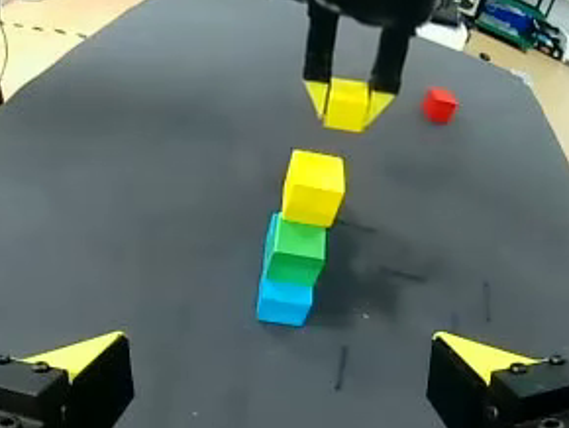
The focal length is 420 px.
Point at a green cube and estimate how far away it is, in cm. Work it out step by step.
Position in the image: (293, 246)
Edges: (290, 284), (300, 224)
Span in the image = √((300 − 290)² + (284 − 224)²) = 61 px
Real span ≈ 3.6 cm
Depth = focal length × real span / span in the image = 420 × 3.6 / 61 = 24.8 cm
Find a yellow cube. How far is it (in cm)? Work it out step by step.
Position in the image: (314, 173)
Edges: (308, 222), (320, 154)
Span in the image = √((320 − 308)² + (222 − 154)²) = 69 px
Real span ≈ 4.0 cm
Depth = focal length × real span / span in the image = 420 × 4.0 / 69 = 24.3 cm
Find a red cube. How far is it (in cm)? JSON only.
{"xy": [436, 105], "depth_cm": 46.6}
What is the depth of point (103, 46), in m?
0.473
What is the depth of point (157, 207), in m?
0.308
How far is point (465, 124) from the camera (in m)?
0.489
